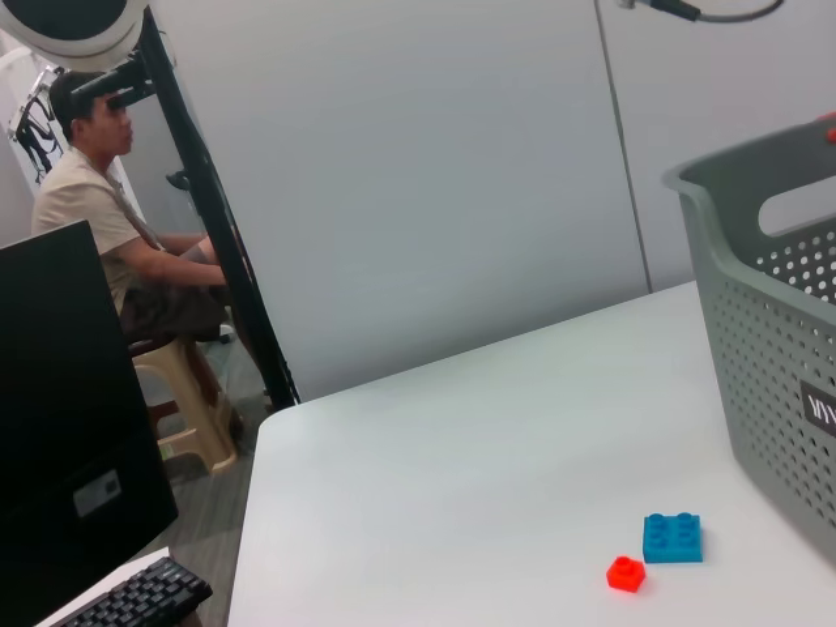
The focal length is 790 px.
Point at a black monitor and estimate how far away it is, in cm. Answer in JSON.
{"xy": [65, 418], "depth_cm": 74.3}
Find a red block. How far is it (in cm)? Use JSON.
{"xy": [626, 572], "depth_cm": 43.3}
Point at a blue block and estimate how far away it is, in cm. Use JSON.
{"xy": [673, 536], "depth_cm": 45.4}
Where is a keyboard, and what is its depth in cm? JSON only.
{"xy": [132, 602], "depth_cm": 87.1}
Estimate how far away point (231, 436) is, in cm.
259.0
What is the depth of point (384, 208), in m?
0.789
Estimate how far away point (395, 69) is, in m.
0.742
